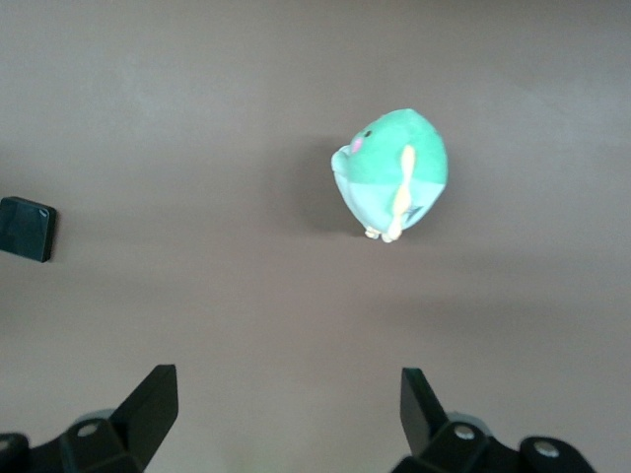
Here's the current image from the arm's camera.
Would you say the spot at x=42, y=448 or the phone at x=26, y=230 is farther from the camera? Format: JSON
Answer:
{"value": "phone at x=26, y=230"}
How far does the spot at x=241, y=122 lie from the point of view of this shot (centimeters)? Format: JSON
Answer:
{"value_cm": 53.3}
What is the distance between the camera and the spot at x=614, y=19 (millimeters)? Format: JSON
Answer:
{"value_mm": 495}
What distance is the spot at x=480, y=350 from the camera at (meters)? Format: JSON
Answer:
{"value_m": 0.592}
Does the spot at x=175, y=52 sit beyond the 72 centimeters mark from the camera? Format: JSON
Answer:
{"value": false}
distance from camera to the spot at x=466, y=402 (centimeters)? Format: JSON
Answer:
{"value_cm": 61.1}
